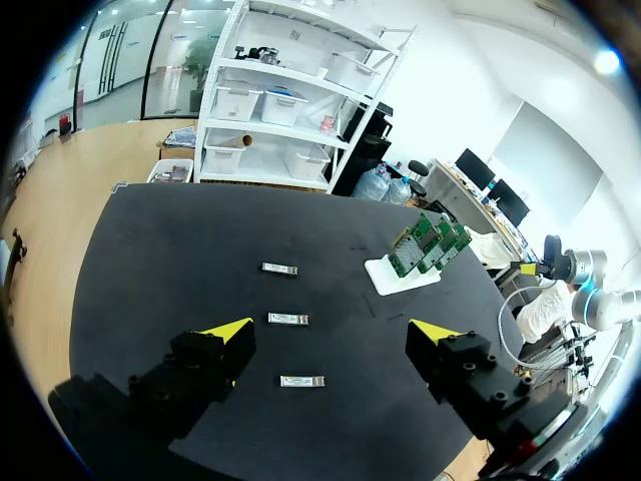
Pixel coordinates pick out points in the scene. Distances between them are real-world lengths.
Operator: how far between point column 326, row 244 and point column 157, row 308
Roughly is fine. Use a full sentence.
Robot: The segment joining point column 326, row 244 and point column 157, row 308 has a length of 319 mm.
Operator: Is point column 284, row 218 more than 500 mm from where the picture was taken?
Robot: no
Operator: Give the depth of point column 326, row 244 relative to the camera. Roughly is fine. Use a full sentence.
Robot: The distance between the lens and point column 326, row 244 is 417 mm.
